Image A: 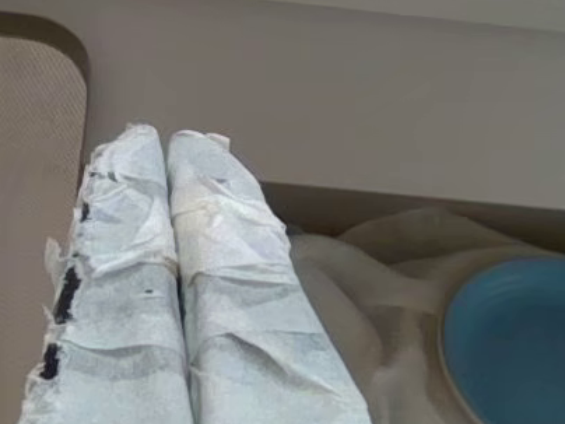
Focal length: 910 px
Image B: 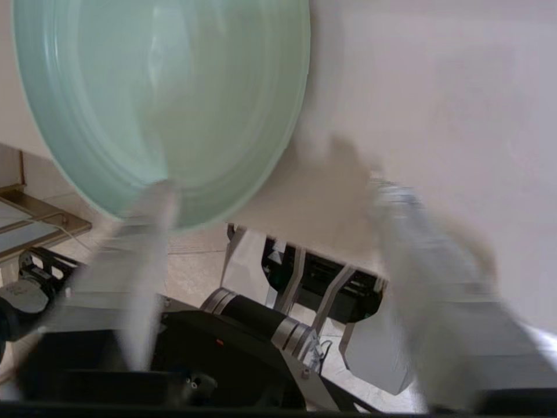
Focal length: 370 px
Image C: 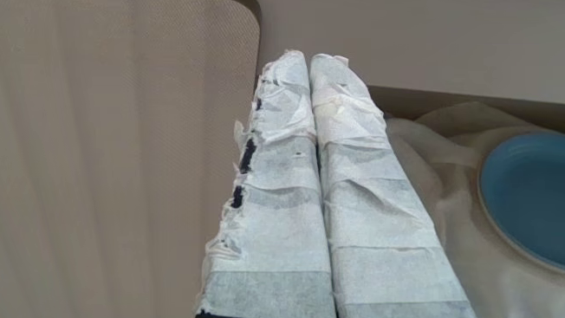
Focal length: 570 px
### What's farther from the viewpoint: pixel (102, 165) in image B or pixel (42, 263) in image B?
pixel (42, 263) in image B

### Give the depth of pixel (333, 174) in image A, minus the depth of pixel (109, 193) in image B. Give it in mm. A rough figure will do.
150 mm

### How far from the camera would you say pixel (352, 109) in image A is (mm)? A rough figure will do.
348 mm

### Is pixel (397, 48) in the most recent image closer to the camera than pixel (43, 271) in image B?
yes

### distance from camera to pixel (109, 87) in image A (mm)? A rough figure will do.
329 mm

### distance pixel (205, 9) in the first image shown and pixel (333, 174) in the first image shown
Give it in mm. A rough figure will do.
97 mm

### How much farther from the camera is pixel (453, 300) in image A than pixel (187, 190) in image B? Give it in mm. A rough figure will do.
526 mm

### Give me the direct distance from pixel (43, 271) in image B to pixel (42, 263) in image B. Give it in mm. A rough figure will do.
21 mm

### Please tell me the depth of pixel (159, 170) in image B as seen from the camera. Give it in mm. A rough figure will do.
225 mm

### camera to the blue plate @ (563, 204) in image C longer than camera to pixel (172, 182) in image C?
yes

